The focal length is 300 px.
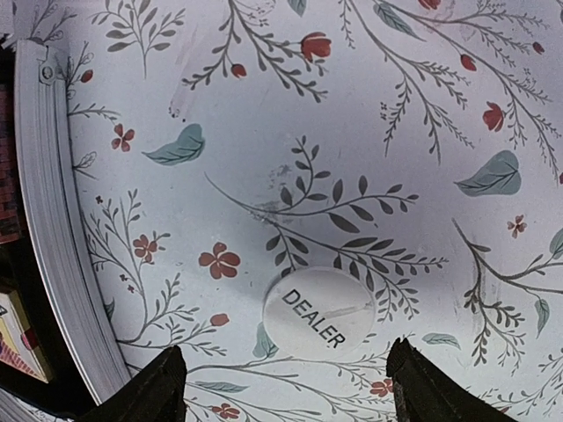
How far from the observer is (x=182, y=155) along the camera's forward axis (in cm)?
11.4

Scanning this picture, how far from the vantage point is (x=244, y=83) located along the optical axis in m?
0.106

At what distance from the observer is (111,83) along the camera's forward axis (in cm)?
11.0

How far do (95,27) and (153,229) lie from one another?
0.332ft

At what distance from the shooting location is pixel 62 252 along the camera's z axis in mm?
108

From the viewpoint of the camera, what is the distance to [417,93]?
10.0 cm

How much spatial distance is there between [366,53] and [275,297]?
104 millimetres

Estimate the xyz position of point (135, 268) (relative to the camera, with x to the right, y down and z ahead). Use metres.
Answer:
(-0.069, 0.028, 0.127)

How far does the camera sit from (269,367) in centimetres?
13.2

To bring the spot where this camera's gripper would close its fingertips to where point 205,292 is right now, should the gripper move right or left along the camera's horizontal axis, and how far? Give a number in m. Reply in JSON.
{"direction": "left", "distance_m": 0.035}

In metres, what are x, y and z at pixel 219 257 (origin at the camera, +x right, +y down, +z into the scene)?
(-0.026, 0.020, 0.121)

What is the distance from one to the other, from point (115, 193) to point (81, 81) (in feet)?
0.190

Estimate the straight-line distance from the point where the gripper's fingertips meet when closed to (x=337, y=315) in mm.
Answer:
36

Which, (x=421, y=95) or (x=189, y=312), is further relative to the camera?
(x=189, y=312)

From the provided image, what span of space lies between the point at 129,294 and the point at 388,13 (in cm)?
16.9

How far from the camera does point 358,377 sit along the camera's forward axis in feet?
0.422

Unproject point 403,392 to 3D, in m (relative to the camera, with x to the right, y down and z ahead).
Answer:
(0.039, 0.060, 0.080)

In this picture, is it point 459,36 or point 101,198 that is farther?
point 101,198

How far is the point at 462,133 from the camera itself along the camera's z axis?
0.101 meters

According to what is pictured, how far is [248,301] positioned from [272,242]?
30 millimetres

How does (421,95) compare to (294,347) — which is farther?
(294,347)

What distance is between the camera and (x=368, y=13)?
0.312 ft

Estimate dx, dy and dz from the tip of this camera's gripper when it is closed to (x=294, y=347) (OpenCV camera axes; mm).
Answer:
(4, 11, 34)

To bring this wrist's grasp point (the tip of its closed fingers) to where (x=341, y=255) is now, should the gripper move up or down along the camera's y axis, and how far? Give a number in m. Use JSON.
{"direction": "up", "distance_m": 0.034}

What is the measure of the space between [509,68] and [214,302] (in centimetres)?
16.6
